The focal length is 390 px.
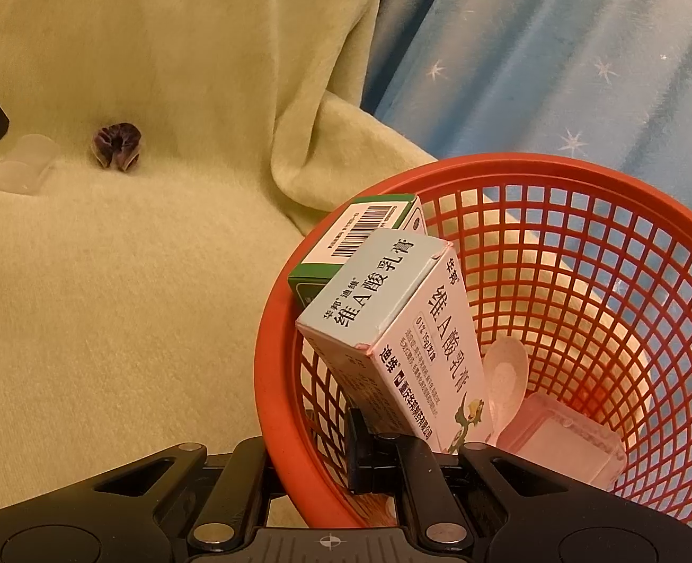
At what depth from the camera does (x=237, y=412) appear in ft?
0.784

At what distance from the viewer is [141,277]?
11.32 inches

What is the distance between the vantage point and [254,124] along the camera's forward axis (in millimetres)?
454

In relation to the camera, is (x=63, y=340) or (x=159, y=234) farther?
(x=159, y=234)

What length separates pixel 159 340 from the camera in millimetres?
255

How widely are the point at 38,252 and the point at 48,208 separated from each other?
0.059m

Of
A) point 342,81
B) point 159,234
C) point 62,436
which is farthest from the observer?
point 342,81

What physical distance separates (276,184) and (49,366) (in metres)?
0.371

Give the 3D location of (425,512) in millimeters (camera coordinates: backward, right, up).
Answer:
(-60, 14, -39)

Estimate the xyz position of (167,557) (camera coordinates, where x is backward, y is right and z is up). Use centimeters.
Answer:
(-4.4, -2.6, -3.9)

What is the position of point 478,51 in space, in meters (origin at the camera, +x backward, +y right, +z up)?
(-0.455, 0.176, 0.309)

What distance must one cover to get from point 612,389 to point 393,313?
0.178 m

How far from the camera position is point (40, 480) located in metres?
0.142

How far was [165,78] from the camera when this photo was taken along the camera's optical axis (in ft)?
1.259

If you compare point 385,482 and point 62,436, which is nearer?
point 385,482

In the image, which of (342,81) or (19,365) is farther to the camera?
(342,81)

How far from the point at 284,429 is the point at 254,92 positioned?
1.425 ft

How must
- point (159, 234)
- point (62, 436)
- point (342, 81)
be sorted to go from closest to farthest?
point (62, 436) < point (159, 234) < point (342, 81)

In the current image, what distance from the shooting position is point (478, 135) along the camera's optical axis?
0.513 m

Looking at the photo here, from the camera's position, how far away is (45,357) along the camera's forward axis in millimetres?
193

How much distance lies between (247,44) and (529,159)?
36.7 centimetres

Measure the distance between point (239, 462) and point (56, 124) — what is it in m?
0.411

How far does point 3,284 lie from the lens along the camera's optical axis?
0.205 m
